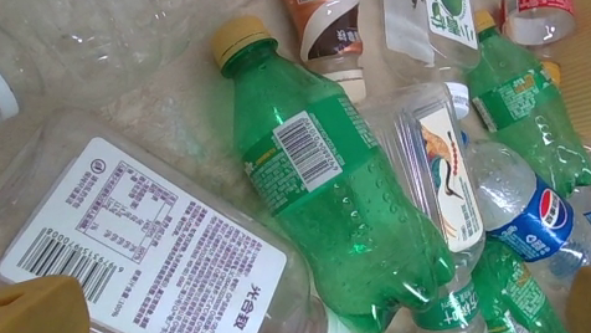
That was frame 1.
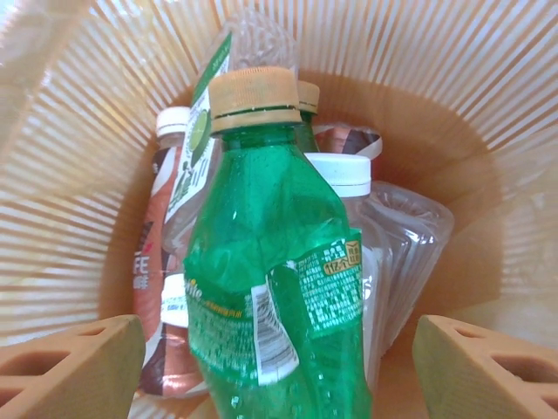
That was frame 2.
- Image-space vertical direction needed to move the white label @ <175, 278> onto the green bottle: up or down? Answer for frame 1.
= up
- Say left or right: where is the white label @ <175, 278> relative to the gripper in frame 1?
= left
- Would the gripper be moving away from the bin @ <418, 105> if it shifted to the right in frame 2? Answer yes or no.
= no
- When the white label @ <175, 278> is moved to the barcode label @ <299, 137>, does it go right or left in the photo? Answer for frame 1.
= right
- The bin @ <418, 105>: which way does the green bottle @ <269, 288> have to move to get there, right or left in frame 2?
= right
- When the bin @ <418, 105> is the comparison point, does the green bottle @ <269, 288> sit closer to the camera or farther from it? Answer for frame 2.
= closer
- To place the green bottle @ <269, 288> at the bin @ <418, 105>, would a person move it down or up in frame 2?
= up
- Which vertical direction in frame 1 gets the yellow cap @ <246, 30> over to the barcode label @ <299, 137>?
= down
